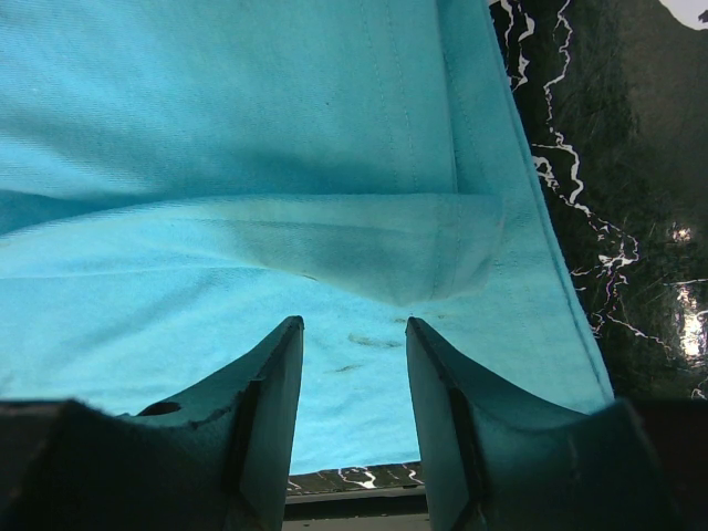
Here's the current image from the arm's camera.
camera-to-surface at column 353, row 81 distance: 124 mm
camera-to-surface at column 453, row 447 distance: 79 mm
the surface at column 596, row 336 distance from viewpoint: 183 mm
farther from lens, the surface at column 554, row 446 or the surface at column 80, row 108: The surface at column 80, row 108
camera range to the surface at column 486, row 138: 132 mm
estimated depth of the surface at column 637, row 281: 162 mm
